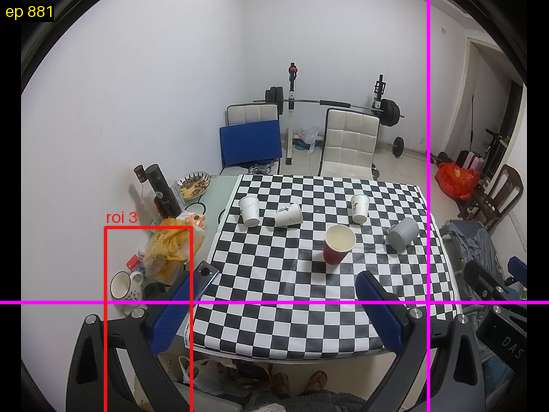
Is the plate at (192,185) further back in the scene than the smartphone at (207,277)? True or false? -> true
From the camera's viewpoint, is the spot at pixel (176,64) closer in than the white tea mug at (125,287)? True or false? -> false
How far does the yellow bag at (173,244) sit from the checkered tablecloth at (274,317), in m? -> I'd say 0.332 m.
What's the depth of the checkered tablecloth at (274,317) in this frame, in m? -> I'd say 0.480 m.
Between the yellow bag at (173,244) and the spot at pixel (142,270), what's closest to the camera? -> The yellow bag at (173,244).
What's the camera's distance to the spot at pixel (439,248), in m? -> Approximately 0.577 m.
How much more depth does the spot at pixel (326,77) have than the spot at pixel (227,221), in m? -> Just about 1.105 m.
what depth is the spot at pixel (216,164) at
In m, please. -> Roughly 1.337 m from the viewpoint.
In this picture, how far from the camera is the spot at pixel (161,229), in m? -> About 0.474 m.
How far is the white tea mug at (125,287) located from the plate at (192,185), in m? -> Straight line: 0.537 m.
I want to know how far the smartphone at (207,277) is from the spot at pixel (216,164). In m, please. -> I get 0.980 m.
